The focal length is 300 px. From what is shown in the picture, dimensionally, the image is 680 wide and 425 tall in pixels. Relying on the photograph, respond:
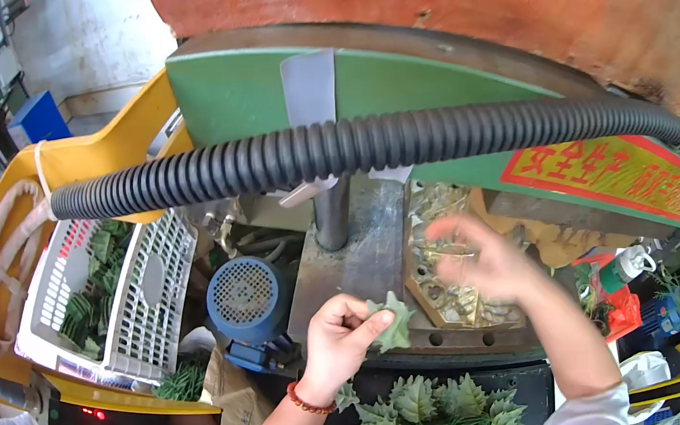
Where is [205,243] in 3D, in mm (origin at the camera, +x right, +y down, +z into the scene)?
(-476, 105, 963)

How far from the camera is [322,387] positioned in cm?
27.0

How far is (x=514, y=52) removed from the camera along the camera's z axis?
0.10 metres

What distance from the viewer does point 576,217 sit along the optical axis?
0.14m

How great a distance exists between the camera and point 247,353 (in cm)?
63.9

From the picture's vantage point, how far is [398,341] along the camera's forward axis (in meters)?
0.31

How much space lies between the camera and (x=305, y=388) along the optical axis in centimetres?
27.4

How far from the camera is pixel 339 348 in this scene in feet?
0.91

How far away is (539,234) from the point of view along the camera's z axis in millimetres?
158

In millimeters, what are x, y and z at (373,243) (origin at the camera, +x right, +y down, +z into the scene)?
(53, 50, 471)

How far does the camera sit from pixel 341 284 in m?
0.43

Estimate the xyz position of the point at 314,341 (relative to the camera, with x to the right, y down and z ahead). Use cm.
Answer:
(-2.8, 13.4, 28.7)

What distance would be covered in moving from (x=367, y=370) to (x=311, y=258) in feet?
0.67

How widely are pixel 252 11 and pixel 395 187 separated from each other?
18.62 inches
